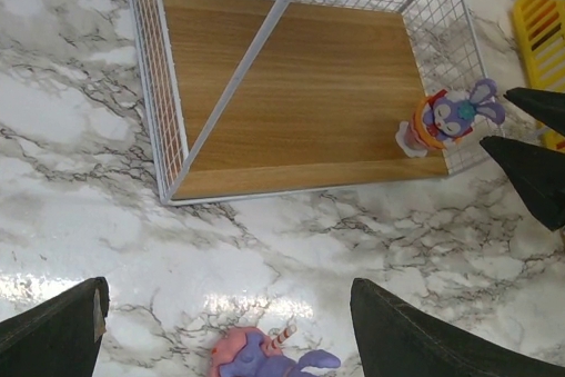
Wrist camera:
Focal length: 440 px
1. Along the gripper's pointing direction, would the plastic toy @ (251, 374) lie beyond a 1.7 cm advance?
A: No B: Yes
B
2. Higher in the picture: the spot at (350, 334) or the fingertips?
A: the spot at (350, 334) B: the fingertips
B
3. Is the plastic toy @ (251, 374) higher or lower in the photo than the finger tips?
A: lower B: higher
A
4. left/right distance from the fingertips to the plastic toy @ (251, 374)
1.0 cm to the right
